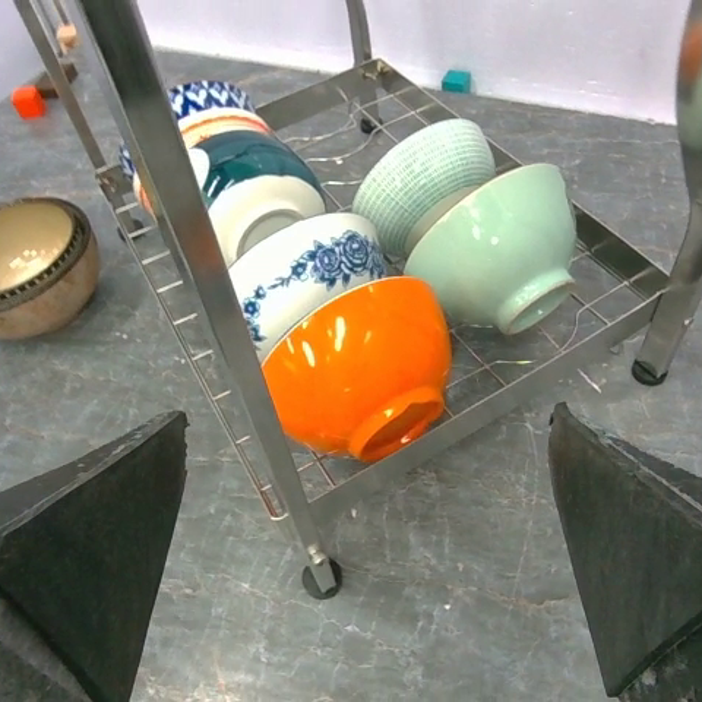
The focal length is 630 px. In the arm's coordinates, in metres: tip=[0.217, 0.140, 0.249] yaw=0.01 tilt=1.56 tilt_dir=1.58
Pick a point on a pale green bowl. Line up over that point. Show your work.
Pale green bowl: at (493, 255)
Where the gripper would land: (414, 663)
Gap right in the picture ≈ 0.058 m
Gap up in the picture ≈ 0.184 m
Picture right, in the arm's axes = (cos(yaw), sin(yaw)) = (cos(0.01), sin(0.01)) = (1.000, 0.010)
Picture up, in the arm's axes = (-sin(yaw), cos(yaw)) = (-0.010, 1.000)
Move = gap right * picture right + gap up * picture up = 0.058 * (1.000, 0.010) + 0.184 * (-0.010, 1.000) = (0.056, 0.185) m
New position = tip + move = (0.217, 0.140) + (0.056, 0.185) = (0.273, 0.325) m
Distance to move = sqrt(0.056^2 + 0.185^2) = 0.193 m
Already lined up (within 0.02 m)? 0.193 >= 0.02, so no
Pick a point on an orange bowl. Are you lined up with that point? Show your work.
Orange bowl: at (356, 366)
Where the gripper would land: (414, 663)
Gap right in the picture ≈ -0.018 m
Gap up in the picture ≈ 0.103 m
Picture right, in the arm's axes = (cos(yaw), sin(yaw)) = (cos(0.01), sin(0.01)) = (1.000, 0.010)
Picture up, in the arm's axes = (-sin(yaw), cos(yaw)) = (-0.010, 1.000)
Move = gap right * picture right + gap up * picture up = -0.018 * (1.000, 0.010) + 0.103 * (-0.010, 1.000) = (-0.019, 0.103) m
New position = tip + move = (0.217, 0.140) + (-0.019, 0.103) = (0.198, 0.243) m
Distance to move = sqrt((-0.019)^2 + 0.103^2) = 0.105 m
Lined up (within 0.02 m)? 0.105 >= 0.02, so no
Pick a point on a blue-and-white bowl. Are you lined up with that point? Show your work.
Blue-and-white bowl: at (318, 259)
Where the gripper would land: (414, 663)
Gap right in the picture ≈ -0.039 m
Gap up in the picture ≈ 0.174 m
Picture right, in the arm's axes = (cos(yaw), sin(yaw)) = (cos(0.01), sin(0.01)) = (1.000, 0.010)
Picture up, in the arm's axes = (-sin(yaw), cos(yaw)) = (-0.010, 1.000)
Move = gap right * picture right + gap up * picture up = -0.039 * (1.000, 0.010) + 0.174 * (-0.010, 1.000) = (-0.041, 0.174) m
New position = tip + move = (0.217, 0.140) + (-0.041, 0.174) = (0.176, 0.314) m
Distance to move = sqrt((-0.041)^2 + 0.174^2) = 0.179 m
Lined up (within 0.02 m)? 0.179 >= 0.02, so no
